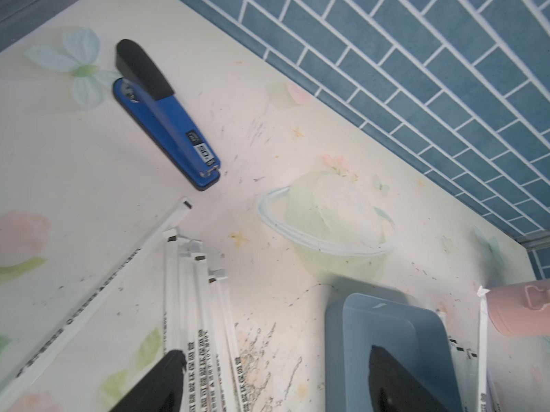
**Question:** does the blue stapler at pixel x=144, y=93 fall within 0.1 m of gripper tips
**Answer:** no

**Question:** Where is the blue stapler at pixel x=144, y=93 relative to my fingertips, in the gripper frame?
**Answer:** left: 0.136 m, up: 0.090 m and forward: 0.207 m

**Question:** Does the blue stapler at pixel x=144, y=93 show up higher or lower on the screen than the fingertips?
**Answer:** higher

